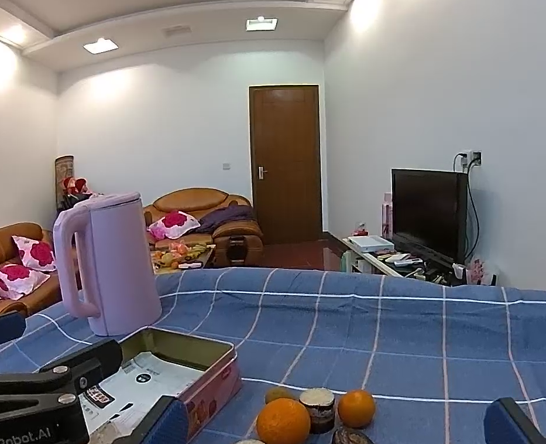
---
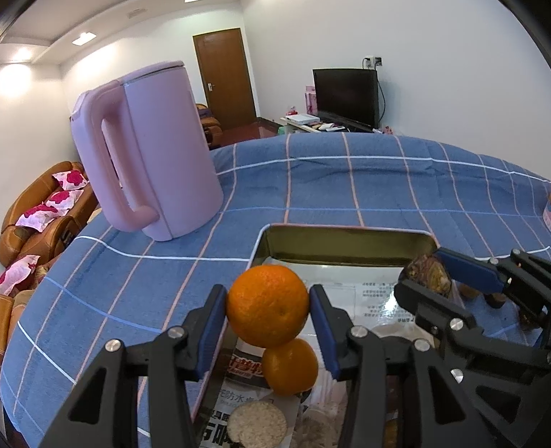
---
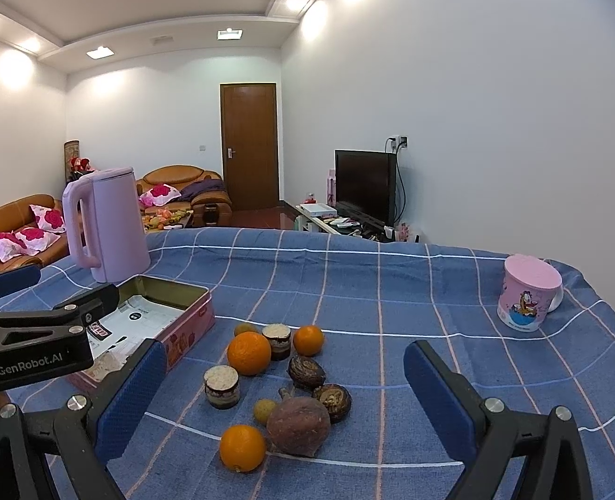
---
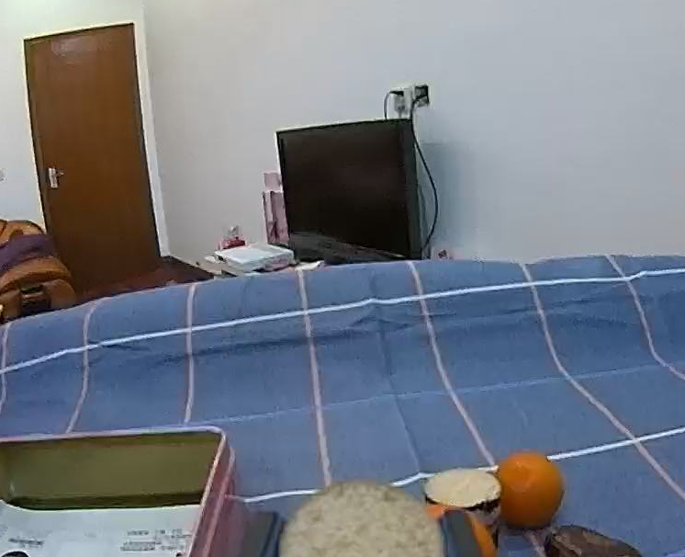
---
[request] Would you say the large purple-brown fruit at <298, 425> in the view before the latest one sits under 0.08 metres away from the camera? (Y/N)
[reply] N
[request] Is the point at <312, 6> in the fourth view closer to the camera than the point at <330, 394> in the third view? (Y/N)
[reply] N
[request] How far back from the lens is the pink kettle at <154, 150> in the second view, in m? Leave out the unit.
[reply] 0.20
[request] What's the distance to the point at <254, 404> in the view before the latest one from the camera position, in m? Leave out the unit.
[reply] 0.22
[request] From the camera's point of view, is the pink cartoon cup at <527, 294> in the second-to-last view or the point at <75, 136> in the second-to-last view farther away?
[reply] point at <75, 136> in the second-to-last view
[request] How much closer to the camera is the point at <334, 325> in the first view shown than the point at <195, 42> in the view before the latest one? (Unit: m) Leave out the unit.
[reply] 2.76
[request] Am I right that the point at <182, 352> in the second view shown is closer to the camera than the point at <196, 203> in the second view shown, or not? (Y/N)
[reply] Y
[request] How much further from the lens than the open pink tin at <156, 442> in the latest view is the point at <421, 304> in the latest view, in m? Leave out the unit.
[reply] 0.17
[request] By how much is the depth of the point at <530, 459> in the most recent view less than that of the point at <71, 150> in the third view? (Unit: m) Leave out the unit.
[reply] 2.90
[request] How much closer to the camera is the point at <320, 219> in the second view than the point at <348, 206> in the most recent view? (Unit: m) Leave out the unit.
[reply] 1.66
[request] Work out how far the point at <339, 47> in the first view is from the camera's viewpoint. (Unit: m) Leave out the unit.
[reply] 3.75
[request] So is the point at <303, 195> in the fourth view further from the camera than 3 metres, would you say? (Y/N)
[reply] N
